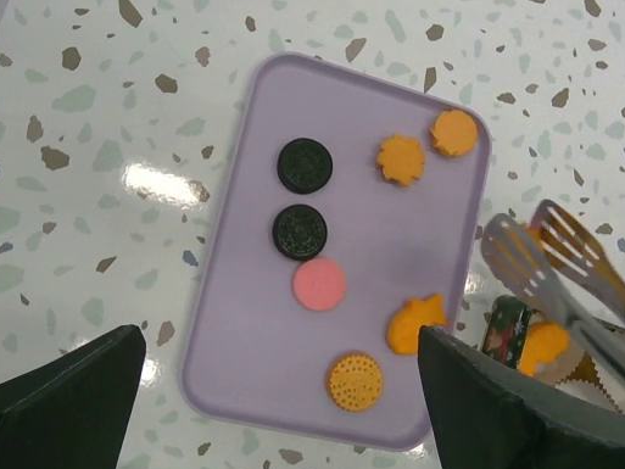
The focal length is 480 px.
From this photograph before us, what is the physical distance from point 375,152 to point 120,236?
0.225 m

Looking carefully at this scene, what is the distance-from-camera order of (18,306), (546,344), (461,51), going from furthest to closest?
(461,51) > (546,344) > (18,306)

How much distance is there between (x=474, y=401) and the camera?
0.330 ft

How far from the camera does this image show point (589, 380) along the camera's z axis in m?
0.416

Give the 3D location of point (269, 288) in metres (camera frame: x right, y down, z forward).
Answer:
(-0.035, 0.044, 0.391)

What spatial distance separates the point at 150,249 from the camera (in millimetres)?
378

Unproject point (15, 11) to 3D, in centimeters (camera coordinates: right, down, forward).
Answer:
(-23.4, -17.5, 37.4)

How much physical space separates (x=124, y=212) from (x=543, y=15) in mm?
433

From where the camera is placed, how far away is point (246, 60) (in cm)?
40.7

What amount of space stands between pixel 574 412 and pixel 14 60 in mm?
435

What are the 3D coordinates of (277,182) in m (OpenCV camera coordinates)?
(-0.030, -0.043, 0.400)

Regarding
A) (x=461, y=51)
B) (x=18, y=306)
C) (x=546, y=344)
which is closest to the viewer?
(x=18, y=306)

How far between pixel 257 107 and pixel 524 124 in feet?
0.829

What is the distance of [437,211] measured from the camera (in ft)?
1.399

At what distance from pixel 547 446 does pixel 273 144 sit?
13.96 inches

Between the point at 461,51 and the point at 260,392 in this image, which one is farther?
the point at 461,51

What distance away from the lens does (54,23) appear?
0.379 m

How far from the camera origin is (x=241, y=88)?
404 mm

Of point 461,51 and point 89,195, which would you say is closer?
point 89,195

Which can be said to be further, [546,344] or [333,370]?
[546,344]

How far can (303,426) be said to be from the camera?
0.387 m

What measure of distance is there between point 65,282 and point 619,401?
1.632 feet

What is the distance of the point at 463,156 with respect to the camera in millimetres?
436
